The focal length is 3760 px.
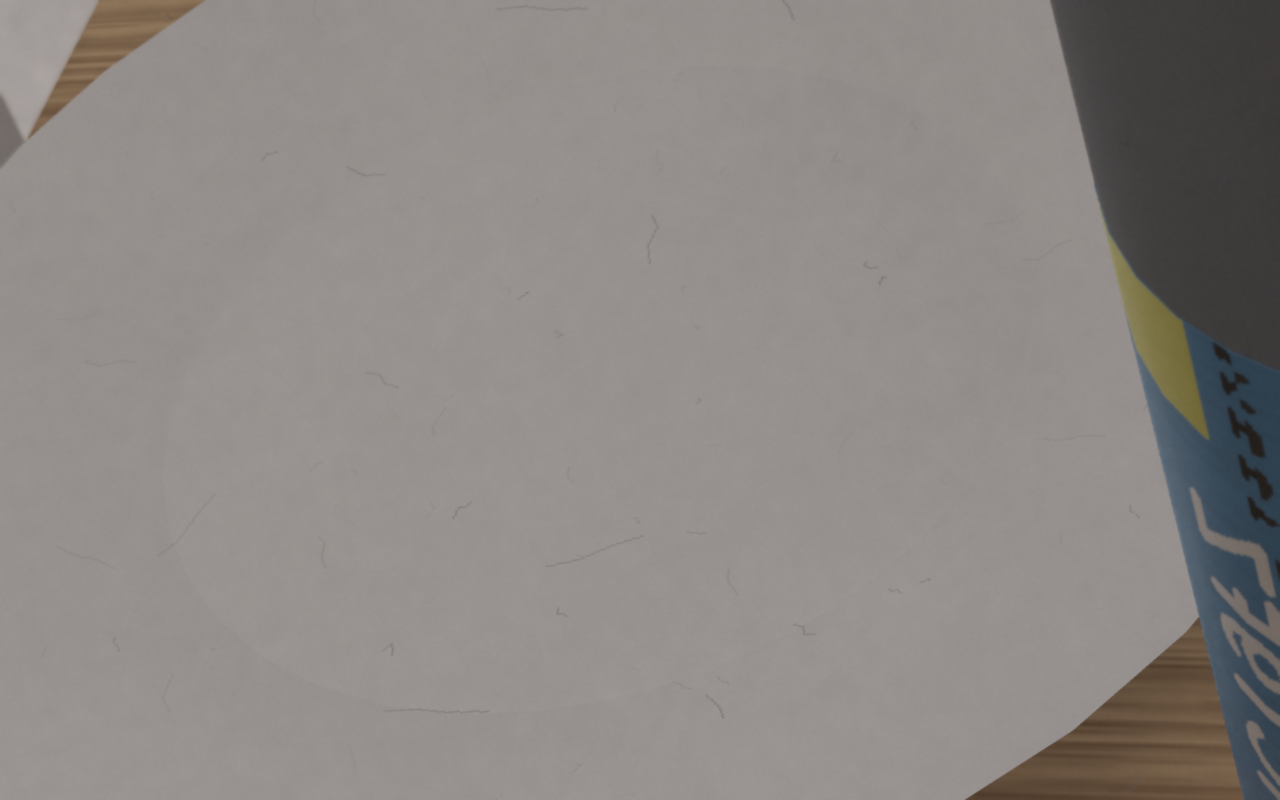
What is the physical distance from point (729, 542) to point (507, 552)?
3.7 centimetres

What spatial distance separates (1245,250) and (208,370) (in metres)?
0.32

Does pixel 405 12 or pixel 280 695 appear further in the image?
pixel 405 12

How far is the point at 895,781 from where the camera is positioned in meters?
0.52

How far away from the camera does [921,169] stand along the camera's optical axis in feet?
2.07

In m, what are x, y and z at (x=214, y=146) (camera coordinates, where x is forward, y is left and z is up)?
(0.675, 0.076, 0.046)

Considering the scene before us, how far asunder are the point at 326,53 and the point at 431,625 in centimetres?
14.3

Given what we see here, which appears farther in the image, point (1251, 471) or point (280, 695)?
point (280, 695)

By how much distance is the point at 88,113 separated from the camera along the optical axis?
684mm

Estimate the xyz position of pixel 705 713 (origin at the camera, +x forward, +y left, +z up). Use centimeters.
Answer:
(55.1, -1.0, -4.6)

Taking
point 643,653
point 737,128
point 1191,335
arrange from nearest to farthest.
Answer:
point 1191,335, point 643,653, point 737,128

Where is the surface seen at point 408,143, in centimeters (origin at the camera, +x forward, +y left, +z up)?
(67.1, 4.1, 4.6)

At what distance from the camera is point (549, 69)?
674mm

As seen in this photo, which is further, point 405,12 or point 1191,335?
point 405,12

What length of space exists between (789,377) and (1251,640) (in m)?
0.21

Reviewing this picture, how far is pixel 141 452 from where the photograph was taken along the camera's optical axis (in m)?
0.63

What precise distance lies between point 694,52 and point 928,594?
14.8 centimetres

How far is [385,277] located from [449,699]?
0.334ft

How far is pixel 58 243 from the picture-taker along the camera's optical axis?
2.178ft

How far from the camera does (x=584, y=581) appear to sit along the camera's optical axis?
1.909 ft

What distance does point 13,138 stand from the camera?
1290 millimetres

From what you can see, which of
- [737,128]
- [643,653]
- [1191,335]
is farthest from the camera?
[737,128]

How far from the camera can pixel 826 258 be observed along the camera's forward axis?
62.0 cm
